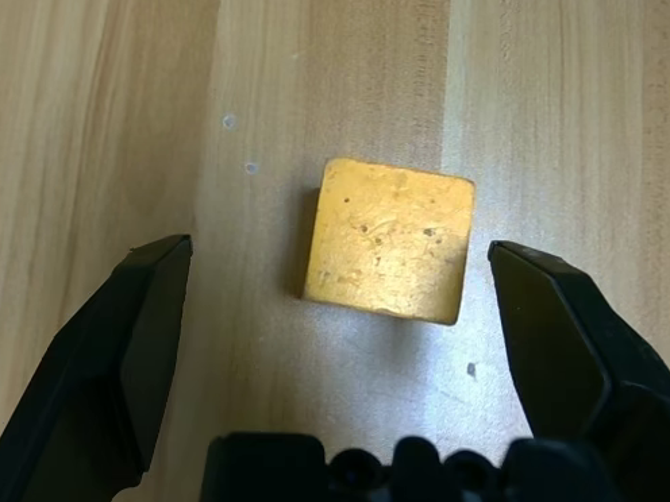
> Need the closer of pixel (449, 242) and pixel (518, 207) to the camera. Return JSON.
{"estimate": "pixel (449, 242)"}
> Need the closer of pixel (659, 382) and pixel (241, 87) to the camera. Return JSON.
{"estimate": "pixel (659, 382)"}
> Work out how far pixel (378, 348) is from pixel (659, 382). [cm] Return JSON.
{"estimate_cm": 9.5}
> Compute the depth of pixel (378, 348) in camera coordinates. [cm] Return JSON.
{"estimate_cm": 16.7}
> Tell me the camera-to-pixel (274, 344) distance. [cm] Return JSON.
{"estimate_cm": 16.5}
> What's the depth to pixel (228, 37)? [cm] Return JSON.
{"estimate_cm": 17.7}
